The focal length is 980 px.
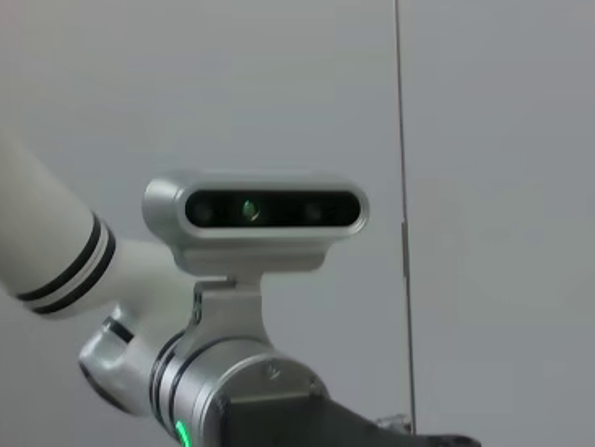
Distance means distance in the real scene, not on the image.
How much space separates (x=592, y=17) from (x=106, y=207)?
1.379ft

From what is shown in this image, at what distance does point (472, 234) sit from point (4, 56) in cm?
40.0

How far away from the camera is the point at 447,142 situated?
795 millimetres

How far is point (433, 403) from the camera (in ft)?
2.67

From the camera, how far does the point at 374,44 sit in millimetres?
789

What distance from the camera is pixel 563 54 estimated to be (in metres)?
0.79

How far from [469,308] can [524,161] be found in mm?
129

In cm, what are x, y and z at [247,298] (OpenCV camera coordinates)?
(-2.2, 3.3, 43.0)

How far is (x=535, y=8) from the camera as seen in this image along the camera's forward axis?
785 mm

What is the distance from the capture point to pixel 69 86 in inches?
31.42

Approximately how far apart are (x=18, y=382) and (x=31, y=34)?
277 millimetres

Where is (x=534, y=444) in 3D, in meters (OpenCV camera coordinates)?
(0.198, 0.185, 0.815)

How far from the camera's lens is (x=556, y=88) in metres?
0.79

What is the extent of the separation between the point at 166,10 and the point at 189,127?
0.09 m

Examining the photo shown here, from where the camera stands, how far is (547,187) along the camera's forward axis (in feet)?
2.62

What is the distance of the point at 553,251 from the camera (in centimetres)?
80.2

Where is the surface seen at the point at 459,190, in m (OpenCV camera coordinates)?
(0.132, -0.027, 0.799)

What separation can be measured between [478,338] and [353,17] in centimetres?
28.2
